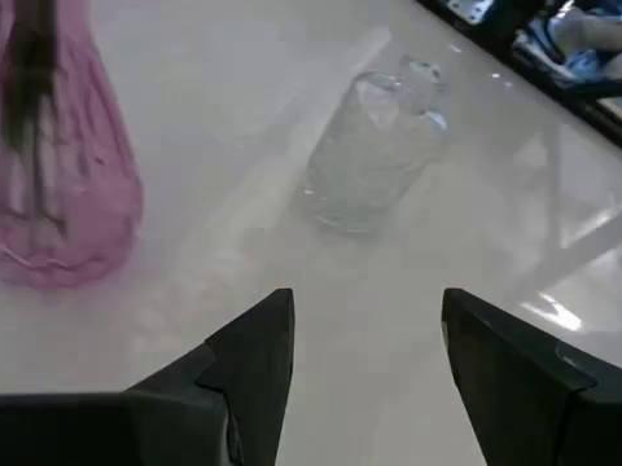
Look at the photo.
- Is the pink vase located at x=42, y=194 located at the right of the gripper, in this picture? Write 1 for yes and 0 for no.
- 0
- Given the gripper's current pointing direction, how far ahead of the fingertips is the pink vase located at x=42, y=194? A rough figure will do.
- Close to 0.06 metres.
